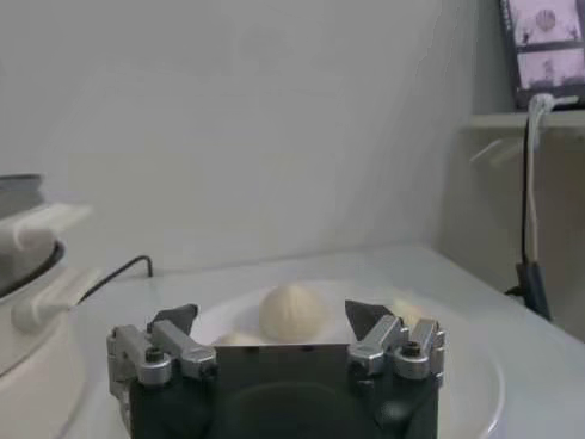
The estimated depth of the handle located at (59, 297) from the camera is 30 centimetres.
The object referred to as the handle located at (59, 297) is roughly 8 centimetres long.
